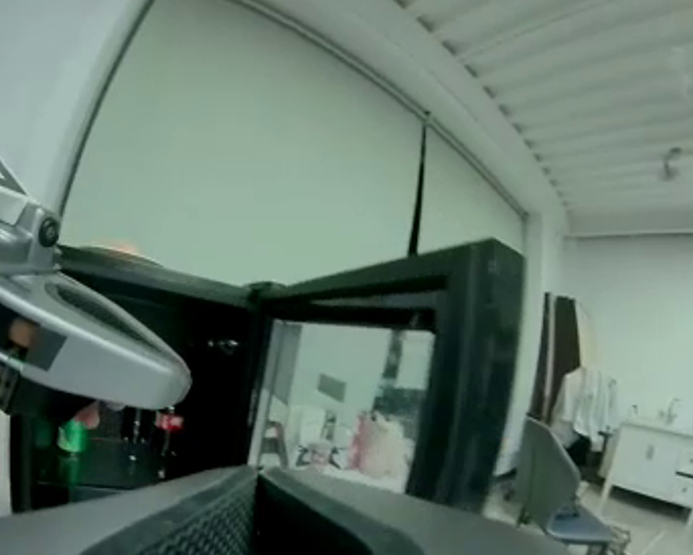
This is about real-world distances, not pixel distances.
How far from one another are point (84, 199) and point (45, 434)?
80.5cm

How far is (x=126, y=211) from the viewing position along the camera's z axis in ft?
2.882

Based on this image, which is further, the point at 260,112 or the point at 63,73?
the point at 260,112

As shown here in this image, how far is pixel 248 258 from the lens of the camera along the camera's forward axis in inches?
46.96

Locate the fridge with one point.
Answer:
(215, 400)

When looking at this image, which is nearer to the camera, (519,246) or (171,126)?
(171,126)

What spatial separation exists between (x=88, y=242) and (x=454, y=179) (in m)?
2.290

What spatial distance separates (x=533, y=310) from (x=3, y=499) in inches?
145.09

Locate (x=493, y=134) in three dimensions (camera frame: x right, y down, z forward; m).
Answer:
(1.156, -1.087, 2.304)

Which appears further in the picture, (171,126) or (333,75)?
(333,75)

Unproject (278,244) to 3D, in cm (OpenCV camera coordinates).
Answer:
(-28.4, -14.7, 129.4)

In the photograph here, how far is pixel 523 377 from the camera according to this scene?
9.047ft

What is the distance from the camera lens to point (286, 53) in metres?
1.393

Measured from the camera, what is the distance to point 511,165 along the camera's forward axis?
2.527 meters

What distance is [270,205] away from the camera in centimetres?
127.6

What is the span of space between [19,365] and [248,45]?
65.45 inches

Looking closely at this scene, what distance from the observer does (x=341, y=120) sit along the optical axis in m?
1.591

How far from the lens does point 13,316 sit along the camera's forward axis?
0.272 feet
